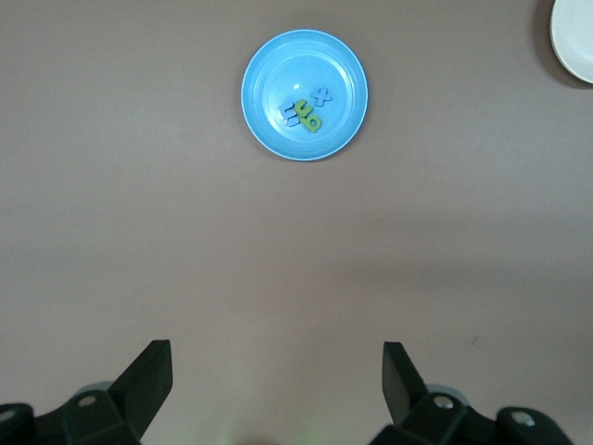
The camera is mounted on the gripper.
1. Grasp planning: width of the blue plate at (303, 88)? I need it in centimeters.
Somewhere near 19.8 cm.
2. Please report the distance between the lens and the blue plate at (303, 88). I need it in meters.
That's 0.580 m.
